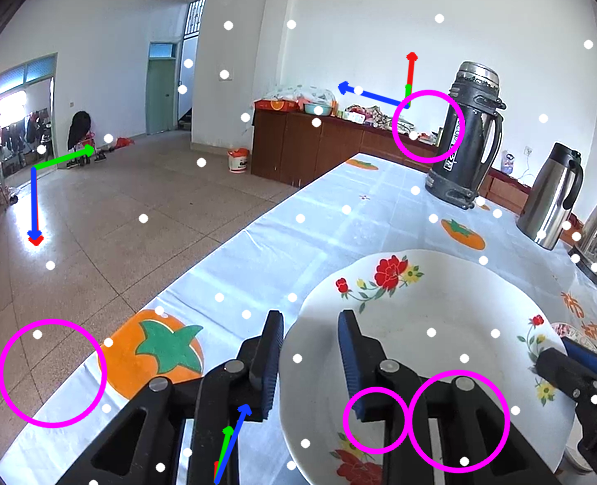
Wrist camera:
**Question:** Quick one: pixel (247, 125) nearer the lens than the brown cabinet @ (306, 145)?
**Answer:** no

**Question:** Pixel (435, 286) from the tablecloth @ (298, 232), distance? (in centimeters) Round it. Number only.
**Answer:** 18

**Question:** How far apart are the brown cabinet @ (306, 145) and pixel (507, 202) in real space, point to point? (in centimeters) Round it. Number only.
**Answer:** 195

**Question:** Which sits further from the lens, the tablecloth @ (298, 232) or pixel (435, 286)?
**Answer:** tablecloth @ (298, 232)

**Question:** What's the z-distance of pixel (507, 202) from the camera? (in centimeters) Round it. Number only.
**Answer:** 164

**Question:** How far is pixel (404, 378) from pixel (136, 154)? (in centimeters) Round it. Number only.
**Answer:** 450

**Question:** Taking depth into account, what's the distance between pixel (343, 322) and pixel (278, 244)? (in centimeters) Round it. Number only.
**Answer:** 18

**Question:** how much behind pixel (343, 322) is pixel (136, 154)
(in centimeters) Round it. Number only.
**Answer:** 324

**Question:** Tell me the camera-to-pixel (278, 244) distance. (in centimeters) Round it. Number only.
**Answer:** 27

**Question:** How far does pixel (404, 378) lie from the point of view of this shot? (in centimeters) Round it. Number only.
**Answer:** 7

